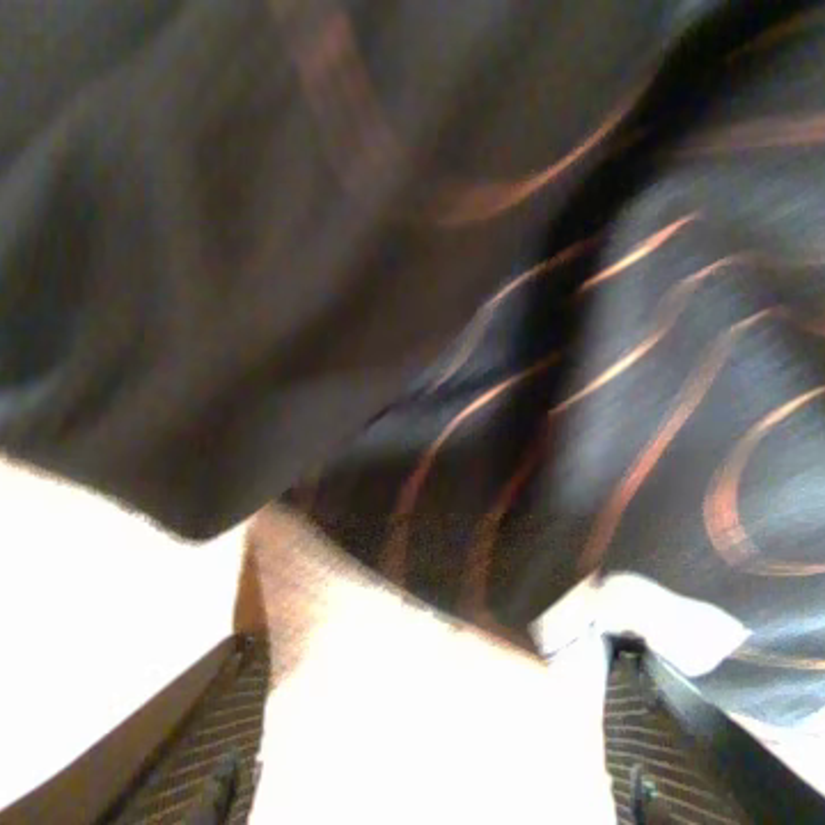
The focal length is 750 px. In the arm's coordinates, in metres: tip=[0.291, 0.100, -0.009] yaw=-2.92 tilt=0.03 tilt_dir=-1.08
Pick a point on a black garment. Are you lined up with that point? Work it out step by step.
Black garment: pixel (782, 225)
Going straight down, the gripper lands at: (432, 666)
Offset right in the image ≈ 0.035 m
Offset up in the image ≈ 0.057 m
Image right, in the arm's axes = (cos(yaw), sin(yaw)) = (cos(-2.92), sin(-2.92)) = (-0.976, -0.220)
Image up, in the arm's axes = (-sin(yaw), cos(yaw)) = (0.220, -0.976)
Move = offset right × image right + offset up × image up = 0.035 × (-0.976, -0.220) + 0.057 × (0.220, -0.976) = (-0.022, -0.063) m
Goal = tip + move = (0.291, 0.100) + (-0.022, -0.063) = (0.269, 0.037) m
Distance to move = √((-0.022)² + (-0.063)²) = 0.067 m
Lined up (within 0.02 m)? 0.067 ≥ 0.02, so no
